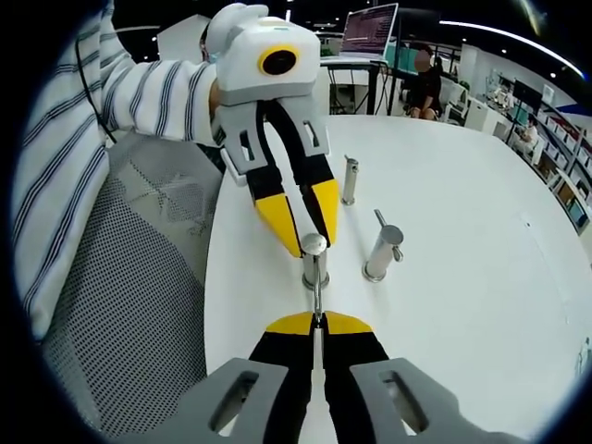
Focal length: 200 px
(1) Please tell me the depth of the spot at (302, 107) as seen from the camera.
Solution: 14.1 cm.
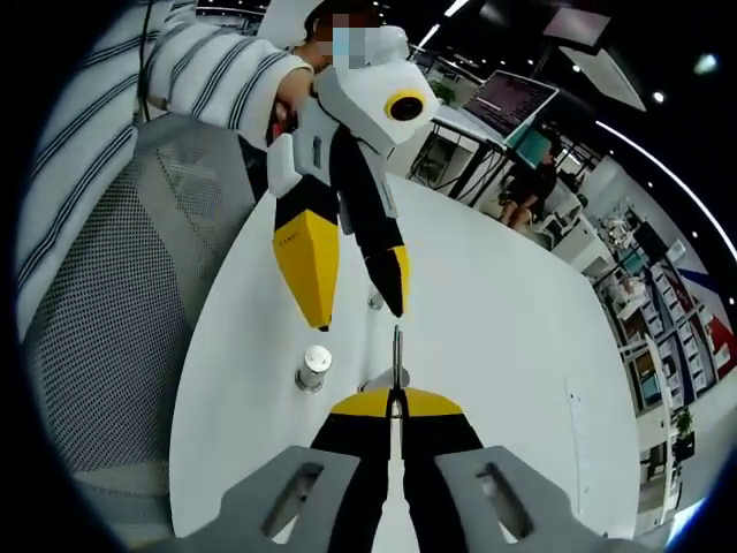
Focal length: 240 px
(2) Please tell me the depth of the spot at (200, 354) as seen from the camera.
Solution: 16.8 cm.
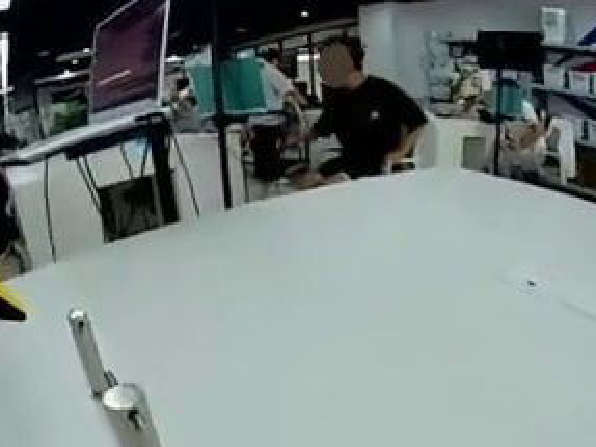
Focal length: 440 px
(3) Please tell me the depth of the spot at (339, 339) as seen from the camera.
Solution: 32.9 cm.
